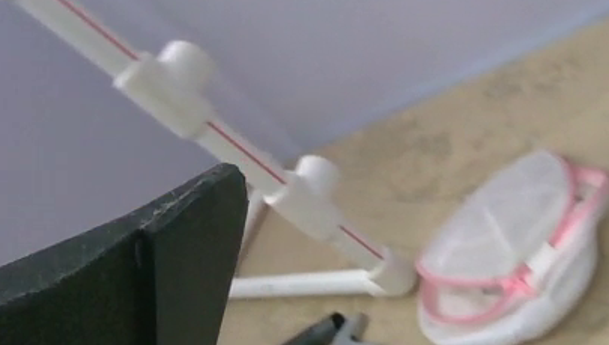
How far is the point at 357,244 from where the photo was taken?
59.1 centimetres

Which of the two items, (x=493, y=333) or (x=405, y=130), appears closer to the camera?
(x=493, y=333)

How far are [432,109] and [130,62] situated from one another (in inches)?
16.36

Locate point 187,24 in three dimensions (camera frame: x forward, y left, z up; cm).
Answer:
(93.0, 15.7, 20.3)

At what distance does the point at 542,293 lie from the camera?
1.490 feet

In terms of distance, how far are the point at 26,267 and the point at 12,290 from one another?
0.011 meters

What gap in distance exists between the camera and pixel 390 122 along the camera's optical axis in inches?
33.89

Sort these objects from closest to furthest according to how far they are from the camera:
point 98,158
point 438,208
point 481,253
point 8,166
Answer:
point 481,253, point 438,208, point 8,166, point 98,158

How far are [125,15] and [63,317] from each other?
91.1 cm

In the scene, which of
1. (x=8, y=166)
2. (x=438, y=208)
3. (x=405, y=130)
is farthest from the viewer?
(x=8, y=166)

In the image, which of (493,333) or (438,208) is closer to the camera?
(493,333)

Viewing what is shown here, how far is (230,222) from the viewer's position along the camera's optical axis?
14.7 centimetres

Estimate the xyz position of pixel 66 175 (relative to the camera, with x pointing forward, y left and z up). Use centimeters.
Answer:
(96.9, 31.3, -0.1)

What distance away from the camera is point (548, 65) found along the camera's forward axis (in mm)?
668

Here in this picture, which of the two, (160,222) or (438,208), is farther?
(438,208)

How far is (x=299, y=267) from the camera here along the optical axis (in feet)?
2.685

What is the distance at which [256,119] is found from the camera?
3.364 feet

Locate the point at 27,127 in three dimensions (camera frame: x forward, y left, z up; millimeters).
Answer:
(954, 359, 63)

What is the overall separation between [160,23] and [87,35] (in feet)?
1.605

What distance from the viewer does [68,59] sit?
3.338 feet

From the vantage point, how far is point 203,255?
0.431 feet

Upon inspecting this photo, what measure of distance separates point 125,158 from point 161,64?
554mm

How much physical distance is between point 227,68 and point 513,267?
1.947ft
